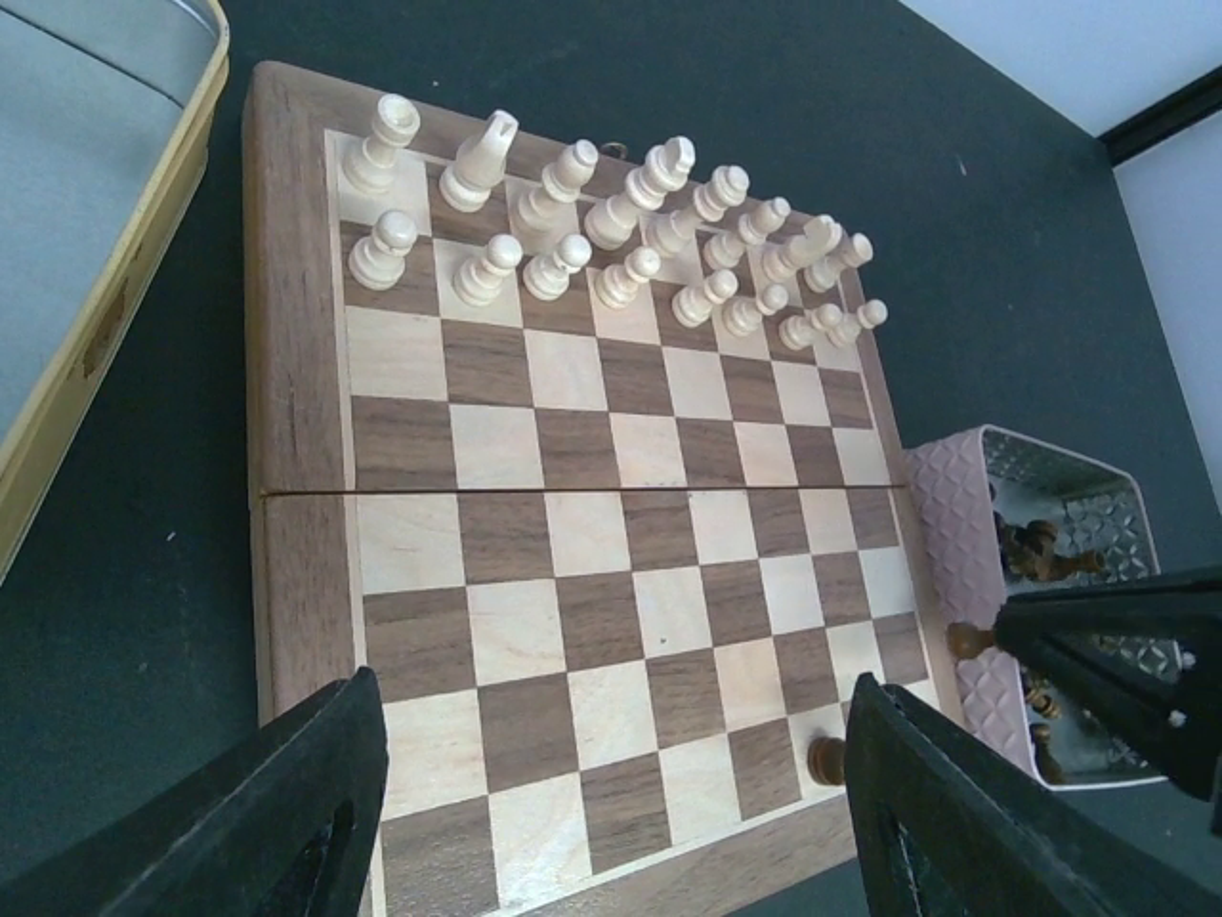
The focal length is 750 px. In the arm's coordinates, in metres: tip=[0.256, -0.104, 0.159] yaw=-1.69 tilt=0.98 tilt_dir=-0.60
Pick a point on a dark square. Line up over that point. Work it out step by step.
Dark square: at (524, 715)
Going straight down, the gripper lands at: (346, 739)
Gap right in the picture ≈ 0.051 m
Gap up in the picture ≈ 0.008 m
Picture right, in the arm's axes = (cos(yaw), sin(yaw)) = (cos(-1.69), sin(-1.69)) = (-0.119, -0.993)
Picture up, in the arm's axes = (-sin(yaw), cos(yaw)) = (0.993, -0.119)
Move = gap right × picture right + gap up × picture up = 0.051 × (-0.119, -0.993) + 0.008 × (0.993, -0.119) = (0.002, -0.052) m
Target = tip + move = (0.256, -0.104) + (0.002, -0.052) = (0.258, -0.156) m
Distance to move = √(0.002² + (-0.052)²) = 0.052 m
Lined up before moving (within 0.02 m)? 0.052 ≥ 0.02, so no
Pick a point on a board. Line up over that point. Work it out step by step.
Board: at (613, 543)
Going straight down, the gripper lands at: (346, 739)
Gap right in the picture ≈ 0.081 m
Gap up in the picture ≈ 0.066 m
Picture right, in the arm's axes = (cos(yaw), sin(yaw)) = (cos(-1.69), sin(-1.69)) = (-0.119, -0.993)
Picture up, in the arm's axes = (-sin(yaw), cos(yaw)) = (0.993, -0.119)
Move = gap right × picture right + gap up × picture up = 0.081 × (-0.119, -0.993) + 0.066 × (0.993, -0.119) = (0.056, -0.088) m
Target = tip + move = (0.256, -0.104) + (0.056, -0.088) = (0.312, -0.192) m
Distance to move = √(0.056² + (-0.088)²) = 0.104 m
Lined up before moving (within 0.02 m)? 0.104 ≥ 0.02, so no
